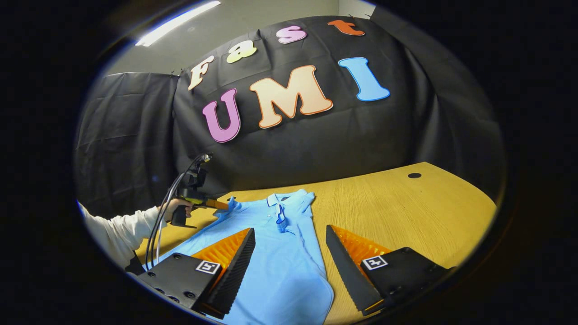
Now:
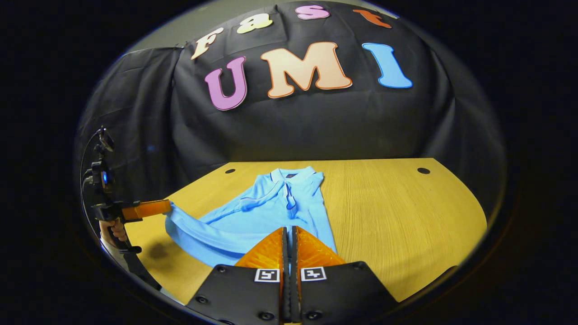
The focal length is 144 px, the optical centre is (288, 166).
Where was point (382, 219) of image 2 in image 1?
[369, 225]
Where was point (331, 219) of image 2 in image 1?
[319, 231]
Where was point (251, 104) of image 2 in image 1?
[245, 135]
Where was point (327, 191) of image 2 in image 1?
[317, 207]
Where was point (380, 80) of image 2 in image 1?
[358, 96]
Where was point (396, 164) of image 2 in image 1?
[387, 175]
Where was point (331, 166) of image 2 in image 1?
[323, 186]
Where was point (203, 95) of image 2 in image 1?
[202, 127]
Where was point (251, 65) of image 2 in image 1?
[242, 96]
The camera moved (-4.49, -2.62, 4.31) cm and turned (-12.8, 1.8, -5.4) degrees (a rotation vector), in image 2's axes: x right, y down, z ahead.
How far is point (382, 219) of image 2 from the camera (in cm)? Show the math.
Same point in image 1: (369, 225)
Lens distortion: too large to triangulate
Depth by eye ≈ 23.7 cm
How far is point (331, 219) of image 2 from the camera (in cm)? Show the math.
Same point in image 1: (319, 231)
Lens distortion: too large to triangulate
Depth by eye ≈ 27.7 cm
